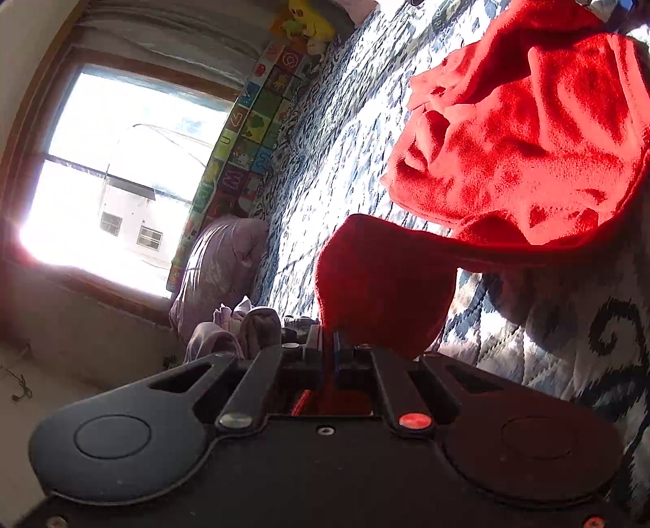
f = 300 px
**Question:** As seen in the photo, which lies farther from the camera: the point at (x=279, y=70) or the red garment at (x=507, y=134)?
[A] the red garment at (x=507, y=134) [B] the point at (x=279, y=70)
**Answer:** B

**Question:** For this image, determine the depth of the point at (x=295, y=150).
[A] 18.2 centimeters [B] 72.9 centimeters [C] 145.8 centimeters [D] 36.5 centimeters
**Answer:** C

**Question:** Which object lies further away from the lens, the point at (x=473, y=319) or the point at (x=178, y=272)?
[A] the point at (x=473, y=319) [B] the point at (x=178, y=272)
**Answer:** B

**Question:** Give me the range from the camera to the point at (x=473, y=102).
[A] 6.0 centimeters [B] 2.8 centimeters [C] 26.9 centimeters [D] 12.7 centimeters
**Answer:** C

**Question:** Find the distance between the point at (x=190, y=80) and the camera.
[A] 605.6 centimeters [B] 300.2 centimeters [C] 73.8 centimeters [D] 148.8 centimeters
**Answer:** D

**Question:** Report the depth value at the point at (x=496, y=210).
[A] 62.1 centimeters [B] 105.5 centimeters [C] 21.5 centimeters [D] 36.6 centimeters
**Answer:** C

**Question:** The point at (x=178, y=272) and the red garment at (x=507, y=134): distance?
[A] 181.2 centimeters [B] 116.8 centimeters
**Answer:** A

